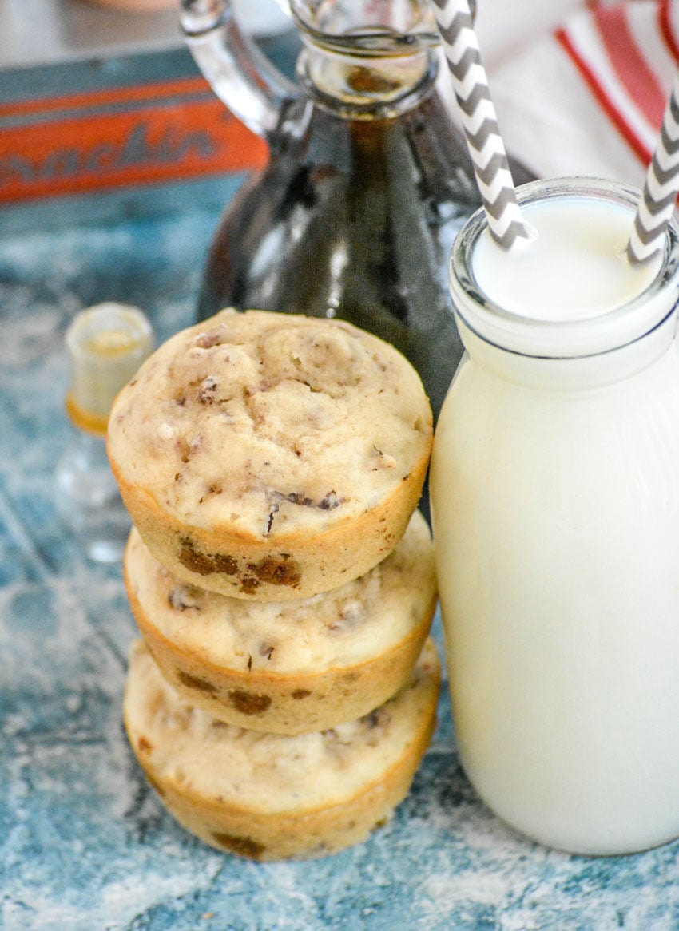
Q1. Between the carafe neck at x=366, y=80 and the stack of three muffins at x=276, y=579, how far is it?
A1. Approx. 13.8 cm

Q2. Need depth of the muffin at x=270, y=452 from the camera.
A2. Approx. 38.0 cm

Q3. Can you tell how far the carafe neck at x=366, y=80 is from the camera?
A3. Approx. 44.6 cm

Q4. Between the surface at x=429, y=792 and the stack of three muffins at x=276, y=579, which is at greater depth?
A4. The surface at x=429, y=792

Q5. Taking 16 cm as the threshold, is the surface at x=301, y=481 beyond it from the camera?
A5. Yes

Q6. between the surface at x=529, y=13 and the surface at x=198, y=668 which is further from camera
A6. The surface at x=529, y=13

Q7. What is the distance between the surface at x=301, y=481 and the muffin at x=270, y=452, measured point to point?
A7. Approx. 0.9 cm

